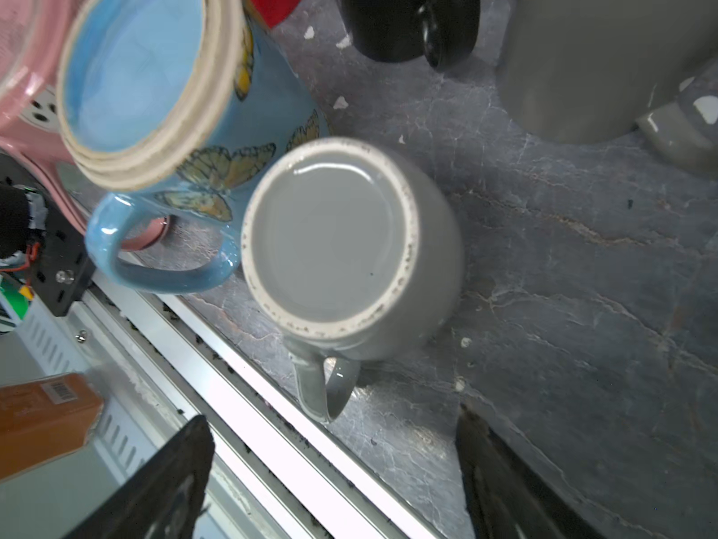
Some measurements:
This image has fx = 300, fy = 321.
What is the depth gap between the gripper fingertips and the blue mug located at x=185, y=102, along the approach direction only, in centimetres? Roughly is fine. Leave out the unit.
4
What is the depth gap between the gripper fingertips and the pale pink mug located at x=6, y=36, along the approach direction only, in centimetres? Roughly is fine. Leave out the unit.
11
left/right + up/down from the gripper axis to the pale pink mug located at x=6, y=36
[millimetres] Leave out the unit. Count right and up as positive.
(-153, 112)
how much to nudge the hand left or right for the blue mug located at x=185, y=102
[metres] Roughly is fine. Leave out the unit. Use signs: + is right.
-0.05
